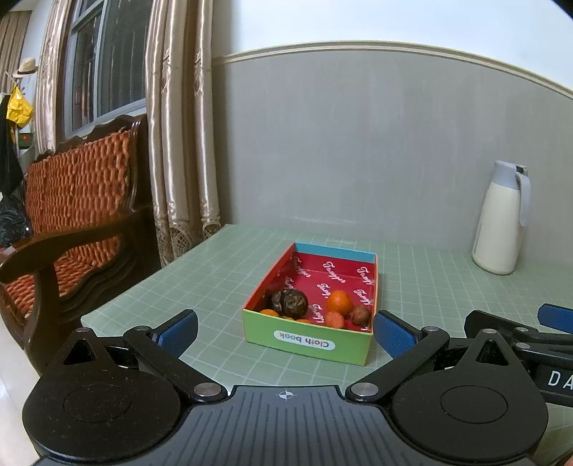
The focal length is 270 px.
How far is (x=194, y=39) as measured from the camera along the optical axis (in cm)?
61.8

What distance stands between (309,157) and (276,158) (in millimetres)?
101

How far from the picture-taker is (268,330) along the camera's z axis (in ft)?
1.10

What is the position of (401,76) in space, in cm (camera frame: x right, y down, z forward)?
(30.4, -44.6, 55.0)

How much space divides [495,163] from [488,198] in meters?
0.09

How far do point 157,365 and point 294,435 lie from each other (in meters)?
0.05

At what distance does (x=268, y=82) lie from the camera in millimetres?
685

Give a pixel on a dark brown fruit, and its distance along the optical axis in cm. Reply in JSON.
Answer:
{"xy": [293, 303], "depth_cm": 38.6}

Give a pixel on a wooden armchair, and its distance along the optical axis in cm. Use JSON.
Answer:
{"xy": [68, 215], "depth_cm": 96.8}

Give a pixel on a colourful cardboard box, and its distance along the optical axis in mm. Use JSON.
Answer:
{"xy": [306, 345], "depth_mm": 325}

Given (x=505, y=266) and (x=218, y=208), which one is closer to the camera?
(x=505, y=266)

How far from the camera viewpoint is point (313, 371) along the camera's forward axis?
0.31m

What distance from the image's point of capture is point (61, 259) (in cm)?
94.7

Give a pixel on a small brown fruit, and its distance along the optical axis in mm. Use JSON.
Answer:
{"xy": [361, 315], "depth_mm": 376}

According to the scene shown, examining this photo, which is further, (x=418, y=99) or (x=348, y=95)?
(x=348, y=95)

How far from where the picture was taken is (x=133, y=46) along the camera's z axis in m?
1.02

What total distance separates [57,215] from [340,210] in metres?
1.39

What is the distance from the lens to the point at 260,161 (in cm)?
78.5

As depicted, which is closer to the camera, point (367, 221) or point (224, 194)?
point (367, 221)

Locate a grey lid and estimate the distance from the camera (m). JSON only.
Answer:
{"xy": [505, 174], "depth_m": 0.444}

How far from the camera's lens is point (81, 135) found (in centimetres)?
109.5

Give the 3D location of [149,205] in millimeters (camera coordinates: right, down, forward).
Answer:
(-457, -139, 812)
